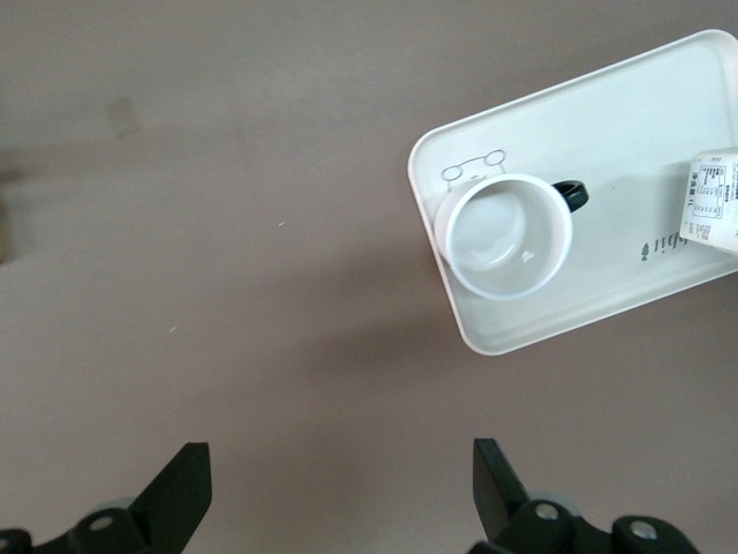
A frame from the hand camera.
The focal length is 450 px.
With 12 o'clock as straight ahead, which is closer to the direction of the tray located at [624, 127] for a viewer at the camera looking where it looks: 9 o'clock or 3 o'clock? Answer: 3 o'clock
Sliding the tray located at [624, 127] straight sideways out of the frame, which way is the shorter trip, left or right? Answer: right
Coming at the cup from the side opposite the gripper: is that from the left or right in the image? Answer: right
